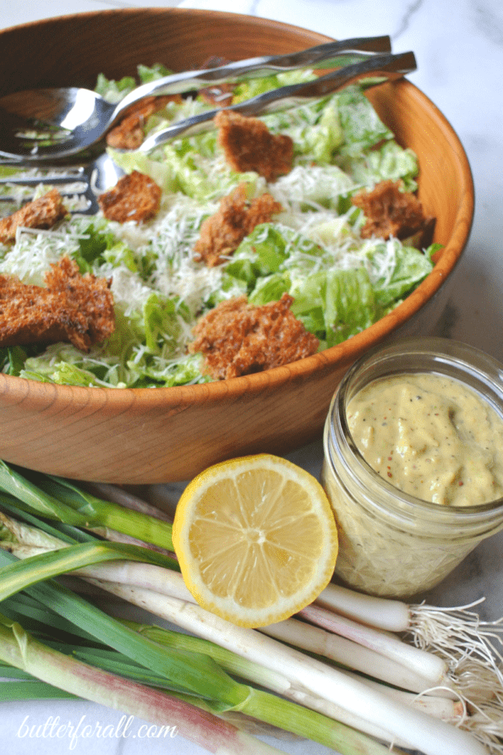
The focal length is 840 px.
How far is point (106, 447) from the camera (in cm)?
32.0
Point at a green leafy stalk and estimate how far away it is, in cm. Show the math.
Location: (267, 700)
Opposite edges: (128, 621), (396, 751)
Span in pixels = √((396 - 128)² + (751 - 621)²) = 298 px
True span ≈ 11.1 cm
Distance = focal length · true span / span in pixels = 840 · 11.1 / 298 = 31.3 cm
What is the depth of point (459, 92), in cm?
52.6
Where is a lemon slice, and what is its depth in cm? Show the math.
Location: (255, 538)
Opposite edges: (245, 457), (265, 625)
Span in pixels = √((265 - 245)² + (625 - 457)²) = 169 px
True span ≈ 6.4 cm
Distance = focal length · true span / span in pixels = 840 · 6.4 / 169 = 31.8 cm
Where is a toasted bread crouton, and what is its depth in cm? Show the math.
Location: (251, 337)
Opposite edges: (190, 344), (314, 336)
Span in pixels = √((314 - 190)² + (344 - 336)²) = 124 px
True span ≈ 5.0 cm
Distance = focal length · true span / span in pixels = 840 · 5.0 / 124 = 33.9 cm
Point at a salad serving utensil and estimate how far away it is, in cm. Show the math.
Location: (296, 95)
Opposite edges: (139, 149), (415, 60)
Span in pixels = √((415 - 139)² + (149 - 60)²) = 290 px
True span ≈ 15.1 cm
Distance = focal length · true span / span in pixels = 840 · 15.1 / 290 = 43.7 cm
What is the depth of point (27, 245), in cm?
37.8
